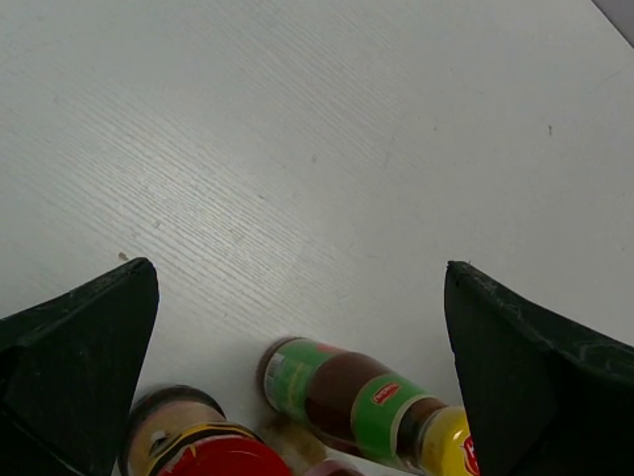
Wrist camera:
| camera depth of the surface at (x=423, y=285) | 0.422 m. |
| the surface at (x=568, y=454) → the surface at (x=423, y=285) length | 0.347 m. |
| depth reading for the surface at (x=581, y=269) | 0.502 m. |
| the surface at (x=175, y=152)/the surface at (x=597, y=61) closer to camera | The surface at (x=175, y=152). |
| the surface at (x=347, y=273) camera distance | 0.394 m. |
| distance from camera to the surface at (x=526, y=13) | 0.494 m. |
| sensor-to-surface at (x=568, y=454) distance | 0.079 m. |
